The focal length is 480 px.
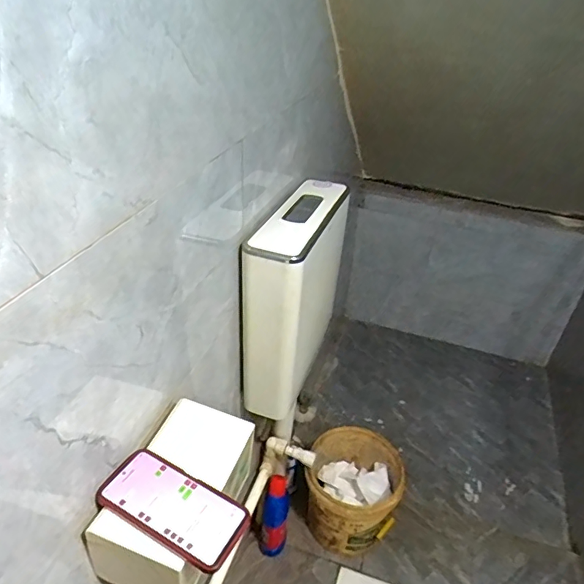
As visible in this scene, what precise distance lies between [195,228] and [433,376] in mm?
1670

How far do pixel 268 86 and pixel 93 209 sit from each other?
0.461 meters

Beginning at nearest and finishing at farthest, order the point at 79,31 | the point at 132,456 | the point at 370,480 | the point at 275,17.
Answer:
the point at 79,31, the point at 132,456, the point at 275,17, the point at 370,480

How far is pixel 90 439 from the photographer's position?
0.514m

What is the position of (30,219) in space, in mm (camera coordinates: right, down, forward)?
(-201, -56, 372)

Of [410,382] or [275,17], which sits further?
[410,382]

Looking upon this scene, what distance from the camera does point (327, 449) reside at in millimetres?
1447

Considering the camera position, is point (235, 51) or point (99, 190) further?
point (235, 51)

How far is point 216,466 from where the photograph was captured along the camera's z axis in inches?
25.84

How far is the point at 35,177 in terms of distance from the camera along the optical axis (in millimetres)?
369

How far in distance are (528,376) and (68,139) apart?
7.317 ft

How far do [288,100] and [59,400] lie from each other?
0.681 meters

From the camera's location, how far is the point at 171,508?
0.542m

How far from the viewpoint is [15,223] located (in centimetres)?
36.1

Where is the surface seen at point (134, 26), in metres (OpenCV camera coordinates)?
(-0.144, -0.243, 0.443)

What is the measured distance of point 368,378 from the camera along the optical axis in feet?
6.517

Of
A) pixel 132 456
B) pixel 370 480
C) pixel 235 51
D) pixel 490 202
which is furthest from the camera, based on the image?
pixel 490 202

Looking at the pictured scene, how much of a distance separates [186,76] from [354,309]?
175.2 centimetres

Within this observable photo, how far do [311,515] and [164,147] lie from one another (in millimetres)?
1147

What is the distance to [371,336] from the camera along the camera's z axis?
7.218ft

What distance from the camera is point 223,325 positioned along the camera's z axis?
0.815 m

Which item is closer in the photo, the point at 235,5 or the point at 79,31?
the point at 79,31

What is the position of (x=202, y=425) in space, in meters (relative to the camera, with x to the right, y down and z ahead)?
(-0.122, 0.183, 0.665)
